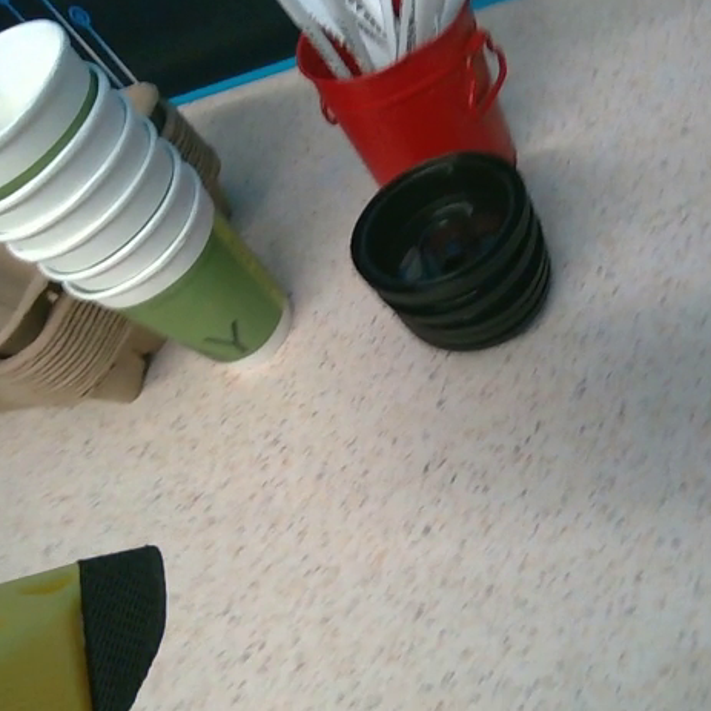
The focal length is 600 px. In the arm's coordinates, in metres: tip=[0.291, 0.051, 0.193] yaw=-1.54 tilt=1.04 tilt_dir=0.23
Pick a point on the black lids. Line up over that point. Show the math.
Black lids: pixel (452, 251)
Spot straight below the gripper: (596, 668)
Offset right in the picture ≈ -0.035 m
Offset up in the picture ≈ 0.179 m
Picture right, in the arm's axes = (cos(yaw), sin(yaw)) = (cos(-1.54), sin(-1.54)) = (0.031, -1.000)
Picture up, in the arm's axes = (-sin(yaw), cos(yaw)) = (1.000, 0.031)
Move = offset right · picture right + offset up · picture up = -0.035 · (0.031, -1.000) + 0.179 · (1.000, 0.031) = (0.178, 0.041) m
New position = tip + move = (0.291, 0.051) + (0.178, 0.041) = (0.469, 0.092) m
Distance to move = √(0.178² + 0.041²) = 0.183 m
Lined up to begin with (within 0.02 m)? 0.183 ≥ 0.02, so no
